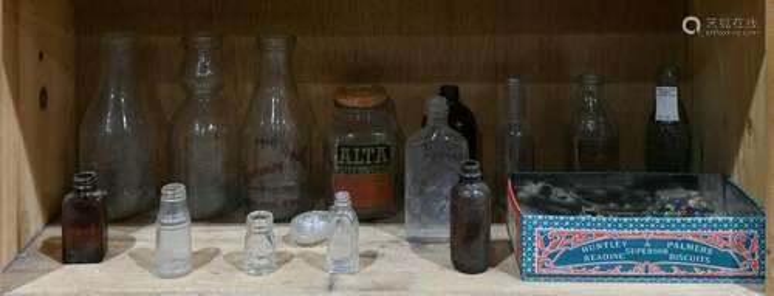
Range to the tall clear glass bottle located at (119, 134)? 1.68 m
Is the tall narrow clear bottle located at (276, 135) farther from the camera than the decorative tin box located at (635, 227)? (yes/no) yes
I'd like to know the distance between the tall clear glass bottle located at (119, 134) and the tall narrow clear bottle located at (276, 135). 0.20 m
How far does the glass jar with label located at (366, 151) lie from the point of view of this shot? 1.65 m
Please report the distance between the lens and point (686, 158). 1.69 m
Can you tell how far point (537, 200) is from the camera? 1.57 m
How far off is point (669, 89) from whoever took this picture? 1.61 m
